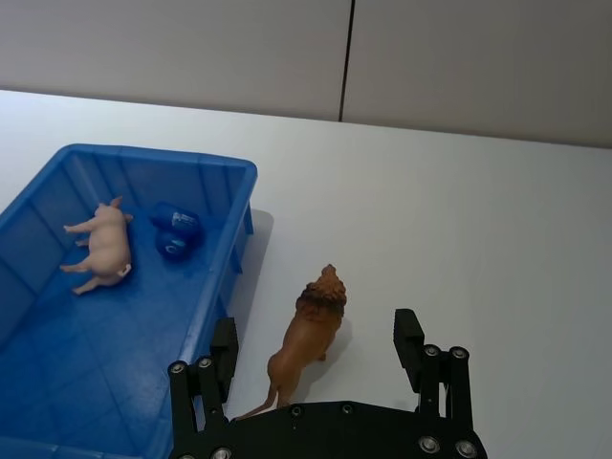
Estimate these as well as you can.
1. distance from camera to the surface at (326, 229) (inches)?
Looks like 14.8 inches.
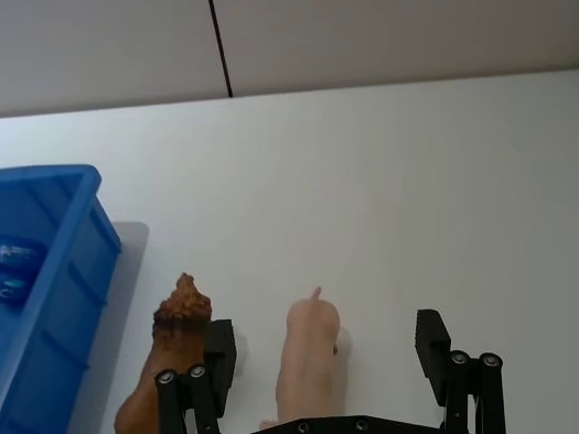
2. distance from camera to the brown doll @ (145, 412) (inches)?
Looks like 8.4 inches.
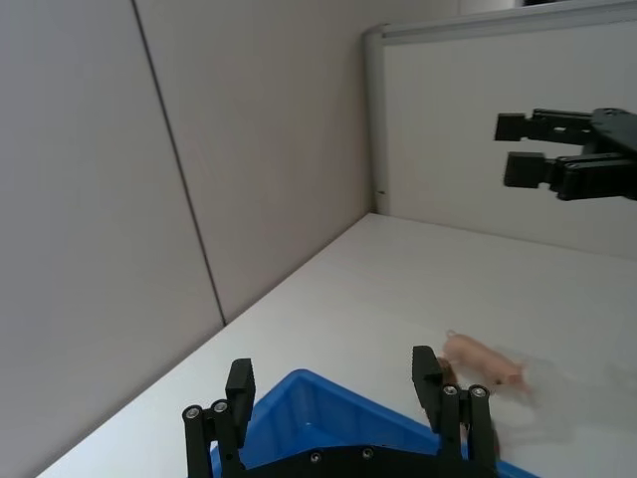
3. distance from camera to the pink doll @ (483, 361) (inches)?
Looks like 15.7 inches.
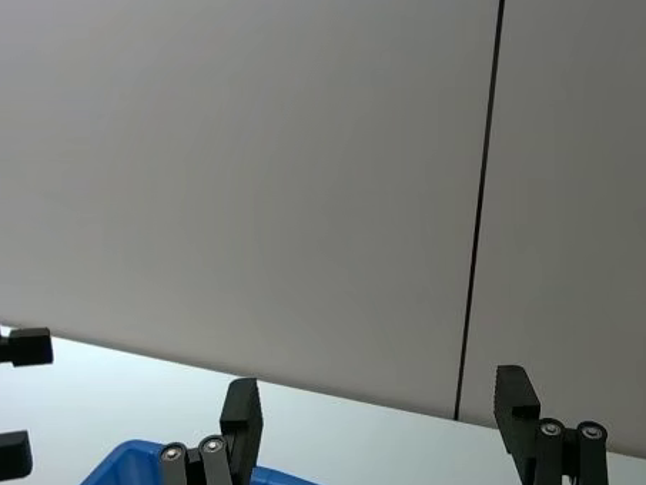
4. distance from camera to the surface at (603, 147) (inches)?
Looks like 17.0 inches.
